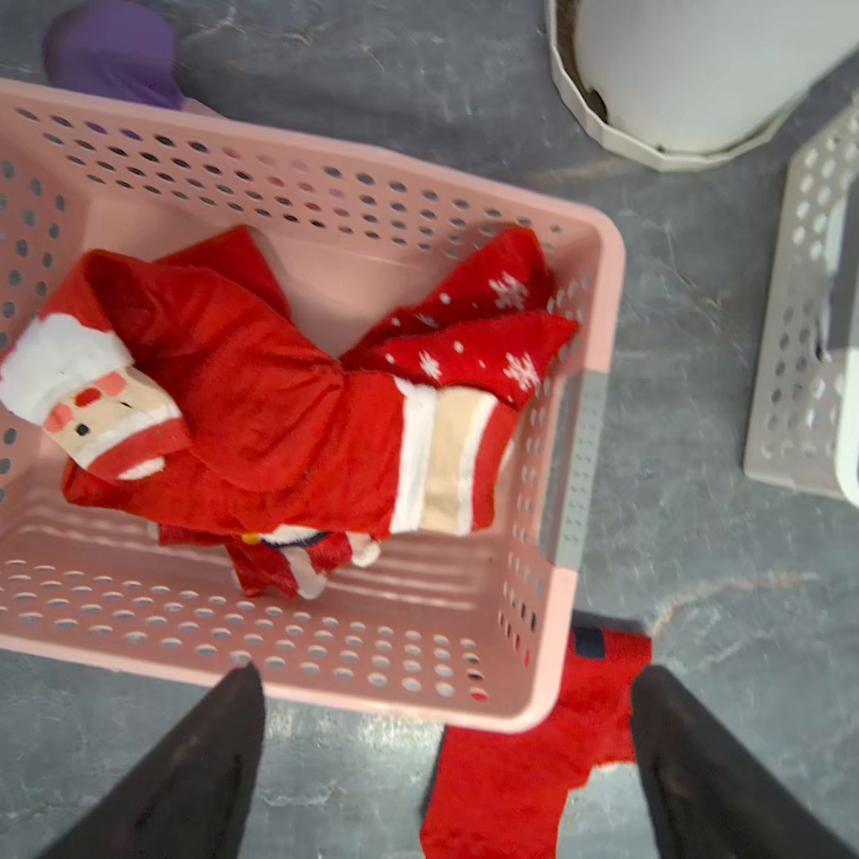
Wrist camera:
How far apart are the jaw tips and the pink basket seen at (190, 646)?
roughly 16.2 centimeters

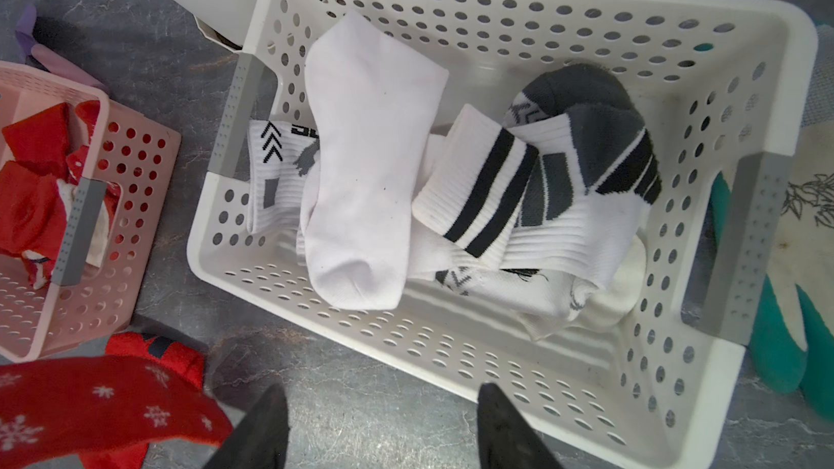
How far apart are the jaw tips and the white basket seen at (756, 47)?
roughly 23.3 centimeters

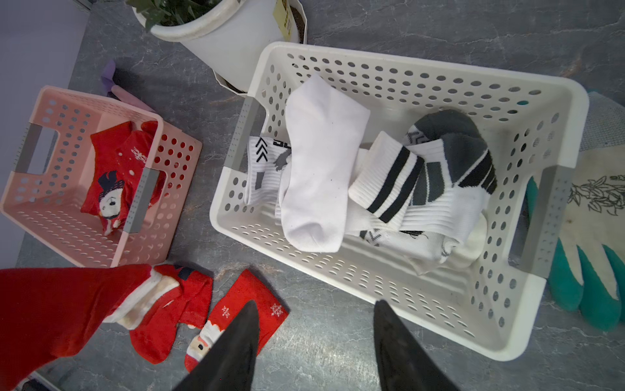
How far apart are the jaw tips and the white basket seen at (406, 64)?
roughly 21.4 centimeters

